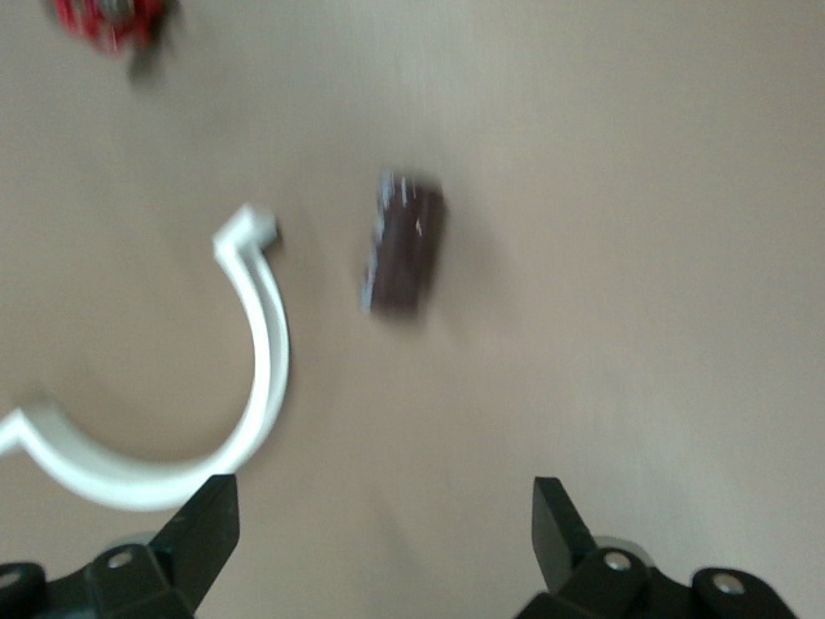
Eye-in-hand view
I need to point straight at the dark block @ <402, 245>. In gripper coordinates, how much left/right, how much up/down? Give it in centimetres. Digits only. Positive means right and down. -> 0.4, -8.8
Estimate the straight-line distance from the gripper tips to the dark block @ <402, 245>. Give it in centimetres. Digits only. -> 11.0
